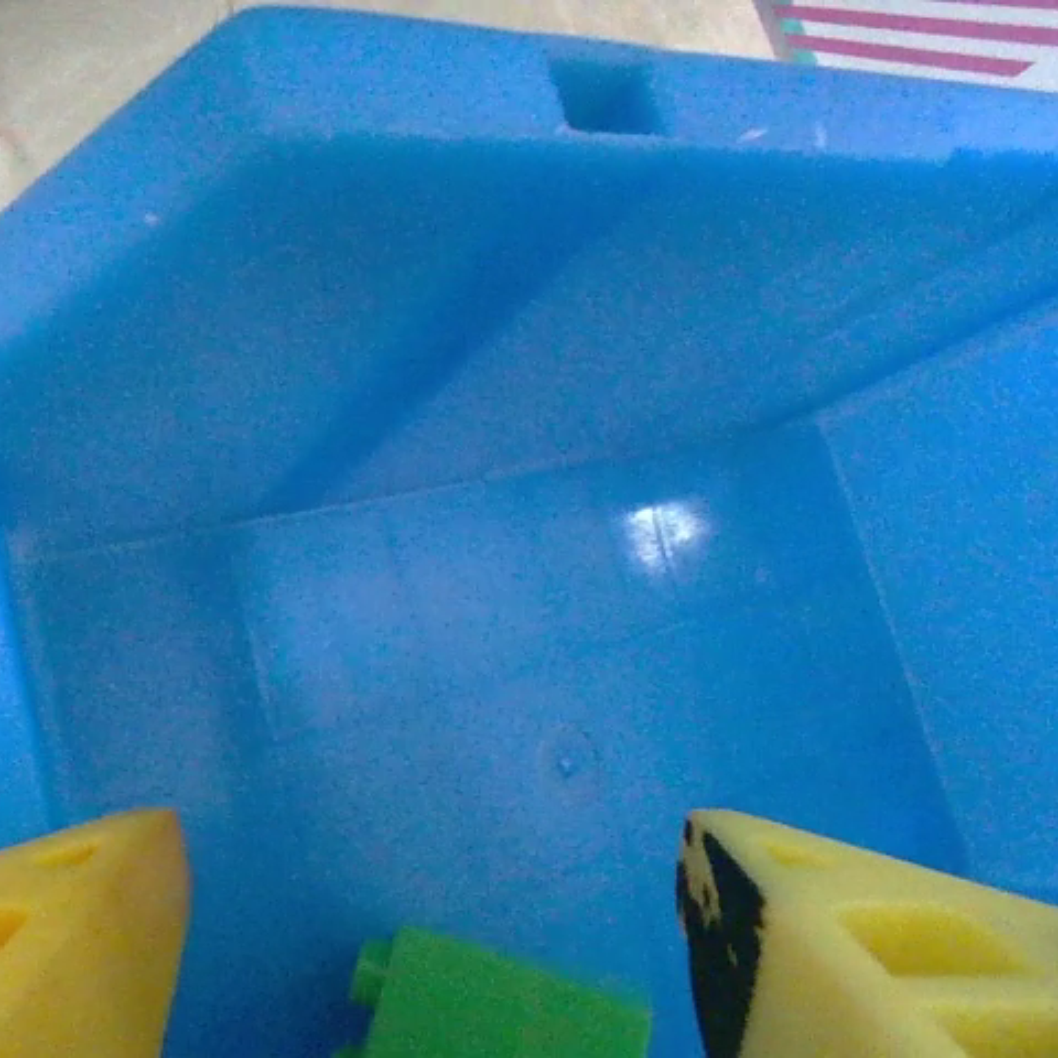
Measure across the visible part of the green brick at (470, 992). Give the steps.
Real span ≈ 4.3 cm
Edges: (358, 992), (620, 992)
Span in the image = 620 - 358 = 262 px
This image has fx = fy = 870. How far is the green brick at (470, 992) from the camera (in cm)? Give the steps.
Distance = focal length × real span / span in the image = 870 × 4.3 / 262 = 14.3 cm
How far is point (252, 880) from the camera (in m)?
0.15
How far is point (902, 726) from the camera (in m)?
0.22
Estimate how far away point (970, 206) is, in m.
0.11
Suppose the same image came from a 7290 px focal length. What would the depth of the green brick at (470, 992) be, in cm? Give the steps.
Distance = focal length × real span / span in the image = 7290 × 4.3 / 262 = 119.6 cm
